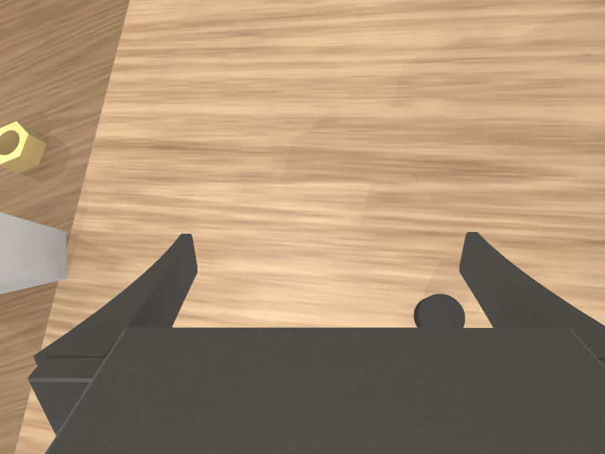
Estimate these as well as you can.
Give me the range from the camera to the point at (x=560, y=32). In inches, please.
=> The point at (x=560, y=32) lies at roughly 7.6 in from the camera.
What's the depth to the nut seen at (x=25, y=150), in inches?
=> Relative to the camera, the nut seen at (x=25, y=150) sits at a depth of 9.0 in.
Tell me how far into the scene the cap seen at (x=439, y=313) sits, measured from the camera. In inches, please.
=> The cap seen at (x=439, y=313) lies at roughly 6.0 in from the camera.
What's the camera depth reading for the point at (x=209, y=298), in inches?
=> Relative to the camera, the point at (x=209, y=298) sits at a depth of 7.6 in.
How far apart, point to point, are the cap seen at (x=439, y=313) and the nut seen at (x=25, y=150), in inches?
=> Taking depth into account, the cap seen at (x=439, y=313) and the nut seen at (x=25, y=150) are 9.9 in apart.
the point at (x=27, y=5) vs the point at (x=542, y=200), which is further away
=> As for the point at (x=27, y=5) and the point at (x=542, y=200), the farther away is the point at (x=27, y=5).
